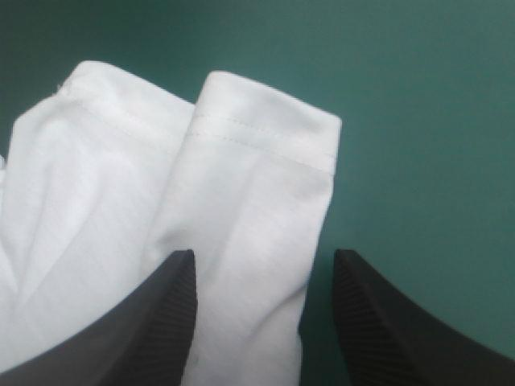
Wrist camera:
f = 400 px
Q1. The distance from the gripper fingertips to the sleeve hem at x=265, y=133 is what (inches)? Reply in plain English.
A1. From the fingertips, the distance to the sleeve hem at x=265, y=133 comes to 2.1 in.

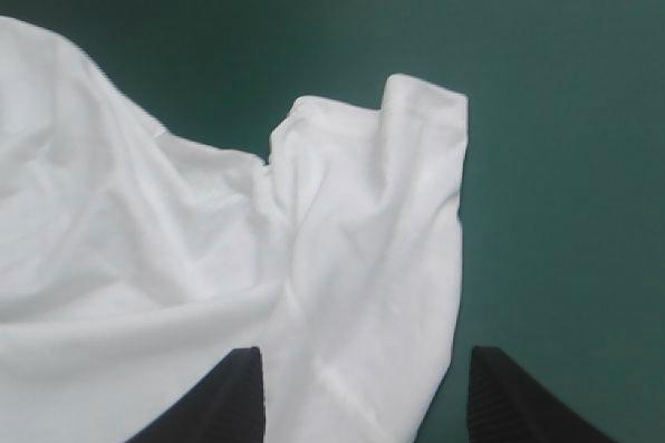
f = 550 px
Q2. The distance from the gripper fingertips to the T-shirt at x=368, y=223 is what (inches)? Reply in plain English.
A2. From the fingertips, the distance to the T-shirt at x=368, y=223 comes to 7.7 in.

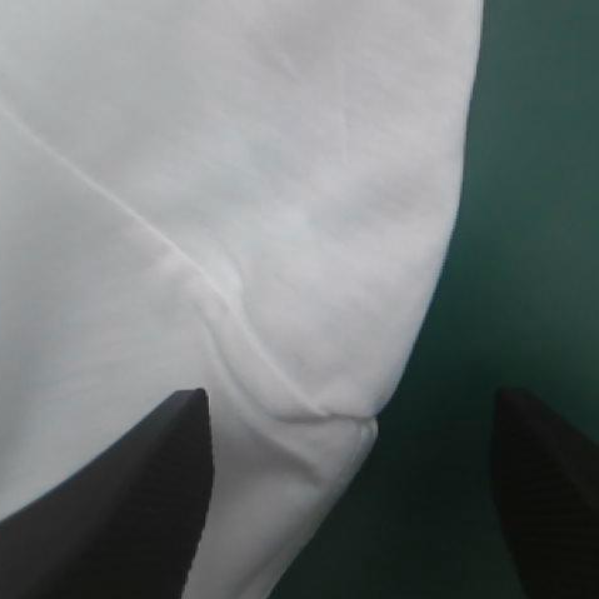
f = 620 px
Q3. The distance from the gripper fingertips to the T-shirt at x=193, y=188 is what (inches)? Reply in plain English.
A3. From the fingertips, the distance to the T-shirt at x=193, y=188 comes to 2.7 in.

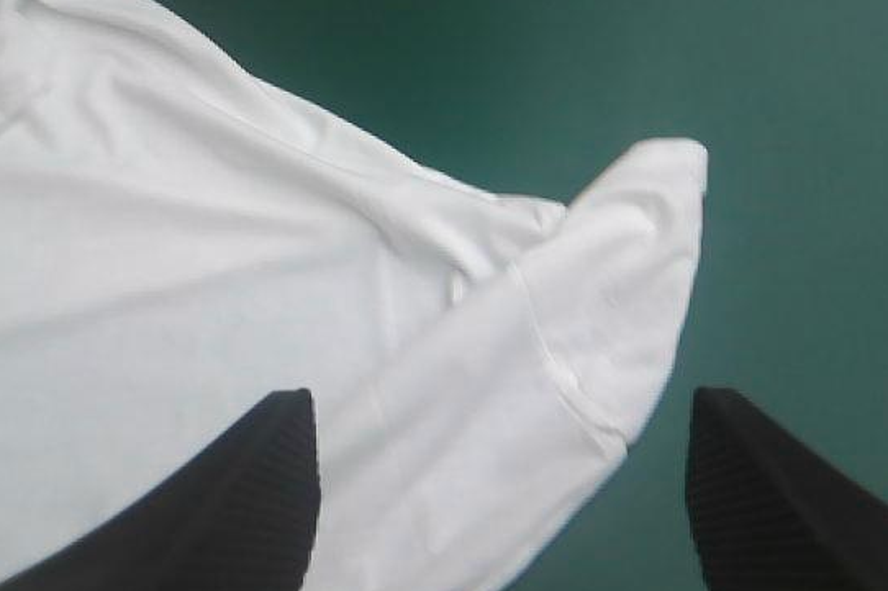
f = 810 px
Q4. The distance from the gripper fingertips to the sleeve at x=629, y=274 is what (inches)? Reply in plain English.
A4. From the fingertips, the distance to the sleeve at x=629, y=274 comes to 14.0 in.

